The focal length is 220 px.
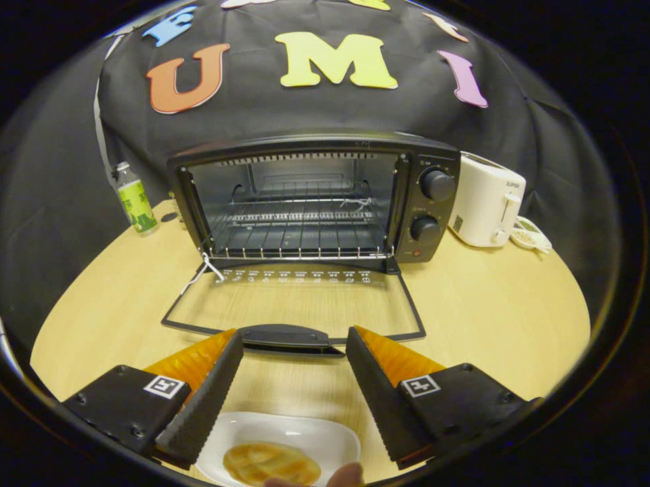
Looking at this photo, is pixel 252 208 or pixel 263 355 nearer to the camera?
pixel 263 355

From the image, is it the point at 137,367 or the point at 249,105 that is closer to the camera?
the point at 137,367

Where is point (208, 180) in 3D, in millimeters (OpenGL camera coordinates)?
(-158, 103, -260)

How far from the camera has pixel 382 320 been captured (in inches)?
9.02

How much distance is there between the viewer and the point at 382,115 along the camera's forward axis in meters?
0.515

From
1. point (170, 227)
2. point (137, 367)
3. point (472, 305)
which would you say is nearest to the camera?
point (137, 367)

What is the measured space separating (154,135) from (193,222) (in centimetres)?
58.2

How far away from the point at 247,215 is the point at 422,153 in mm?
294

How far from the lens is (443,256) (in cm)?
32.9

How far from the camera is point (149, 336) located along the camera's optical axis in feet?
0.605

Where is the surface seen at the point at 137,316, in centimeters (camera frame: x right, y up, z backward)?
(-26.6, -12.3, -20.7)

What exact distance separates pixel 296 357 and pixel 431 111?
2.568 ft

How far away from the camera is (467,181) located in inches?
11.65

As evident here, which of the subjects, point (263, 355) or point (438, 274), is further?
point (438, 274)

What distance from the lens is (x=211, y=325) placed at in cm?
21.7

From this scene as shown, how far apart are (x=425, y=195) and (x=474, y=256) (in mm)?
210

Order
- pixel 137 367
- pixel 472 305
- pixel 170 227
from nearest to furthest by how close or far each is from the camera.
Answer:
pixel 137 367 < pixel 472 305 < pixel 170 227

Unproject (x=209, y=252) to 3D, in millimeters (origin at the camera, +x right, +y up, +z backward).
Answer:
(-157, -14, -269)

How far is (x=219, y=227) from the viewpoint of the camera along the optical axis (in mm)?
297

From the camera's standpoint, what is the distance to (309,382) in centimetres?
16.3

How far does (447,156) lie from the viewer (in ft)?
0.616

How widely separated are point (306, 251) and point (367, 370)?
0.596 feet

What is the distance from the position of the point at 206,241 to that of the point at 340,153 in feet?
0.692
